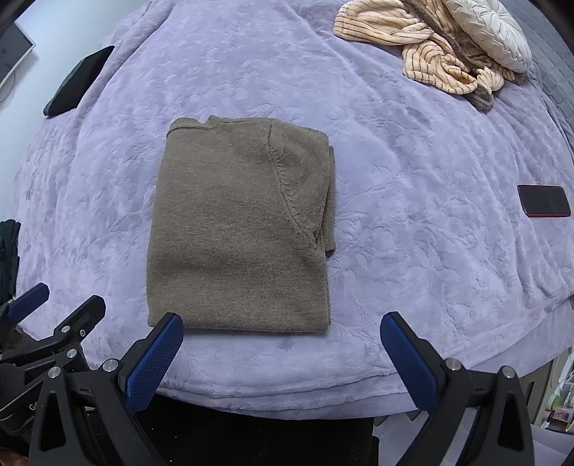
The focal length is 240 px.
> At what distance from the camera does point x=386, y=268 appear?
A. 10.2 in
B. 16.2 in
A
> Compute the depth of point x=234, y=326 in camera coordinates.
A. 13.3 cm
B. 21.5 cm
B
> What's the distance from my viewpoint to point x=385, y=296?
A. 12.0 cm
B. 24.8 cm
B
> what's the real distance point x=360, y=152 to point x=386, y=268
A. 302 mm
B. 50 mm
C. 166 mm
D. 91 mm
C
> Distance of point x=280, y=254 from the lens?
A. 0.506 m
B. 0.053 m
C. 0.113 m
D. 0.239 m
D
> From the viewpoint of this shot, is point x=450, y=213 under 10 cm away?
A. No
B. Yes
A
